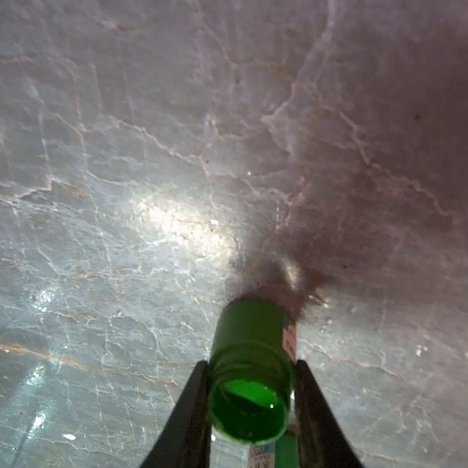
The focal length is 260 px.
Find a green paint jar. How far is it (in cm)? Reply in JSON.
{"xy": [251, 363], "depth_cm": 8.3}
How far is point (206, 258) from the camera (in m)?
0.101
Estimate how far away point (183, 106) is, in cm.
7.9
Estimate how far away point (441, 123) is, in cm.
7.2
